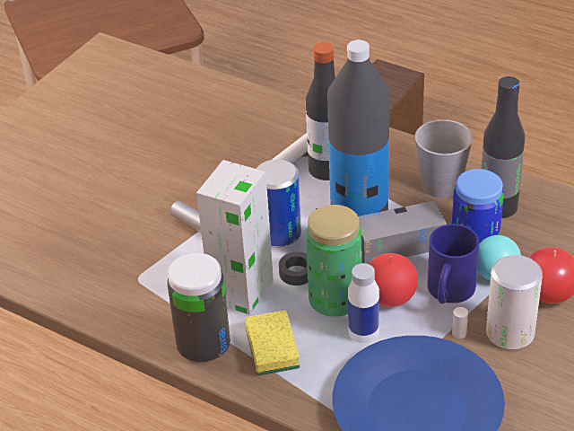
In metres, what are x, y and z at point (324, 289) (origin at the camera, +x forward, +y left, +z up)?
(1.730, -0.051, -0.102)

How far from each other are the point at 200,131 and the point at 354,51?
1.528 ft

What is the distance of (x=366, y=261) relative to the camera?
1838 mm

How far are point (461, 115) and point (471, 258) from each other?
77.14 inches

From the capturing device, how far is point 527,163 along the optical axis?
3.465 m

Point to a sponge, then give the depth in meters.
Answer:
(272, 343), 1.704 meters

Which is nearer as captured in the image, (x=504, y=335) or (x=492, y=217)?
(x=504, y=335)

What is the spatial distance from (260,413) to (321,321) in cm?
18.1

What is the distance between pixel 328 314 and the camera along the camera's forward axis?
5.776 feet

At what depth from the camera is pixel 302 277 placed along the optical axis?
71.29 inches

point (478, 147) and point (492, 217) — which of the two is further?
point (478, 147)

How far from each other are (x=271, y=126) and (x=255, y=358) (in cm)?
54.0

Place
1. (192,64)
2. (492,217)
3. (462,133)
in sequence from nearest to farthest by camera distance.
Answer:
1. (492,217)
2. (462,133)
3. (192,64)

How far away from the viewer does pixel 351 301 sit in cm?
168.8

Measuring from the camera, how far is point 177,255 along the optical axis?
6.161ft

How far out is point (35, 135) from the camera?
6.938 feet

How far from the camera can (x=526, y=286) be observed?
1.629 meters

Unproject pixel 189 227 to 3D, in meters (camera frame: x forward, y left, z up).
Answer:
(1.924, 0.149, -0.019)
